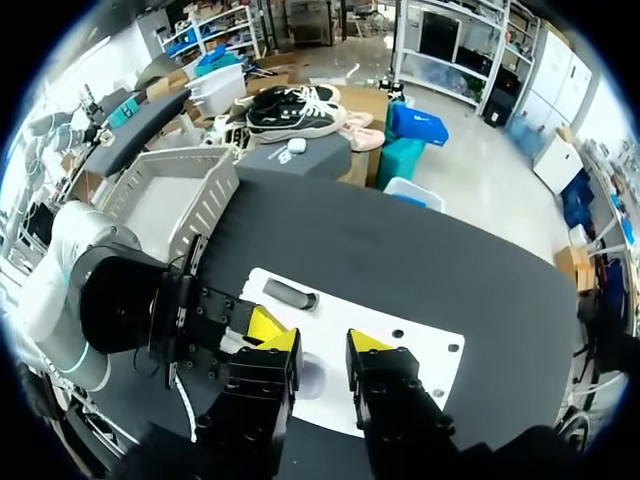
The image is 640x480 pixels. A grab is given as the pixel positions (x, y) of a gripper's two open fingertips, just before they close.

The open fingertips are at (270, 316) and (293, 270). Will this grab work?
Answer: Yes

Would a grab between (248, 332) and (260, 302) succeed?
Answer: No

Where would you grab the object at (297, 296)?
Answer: [[286, 314], [300, 282]]

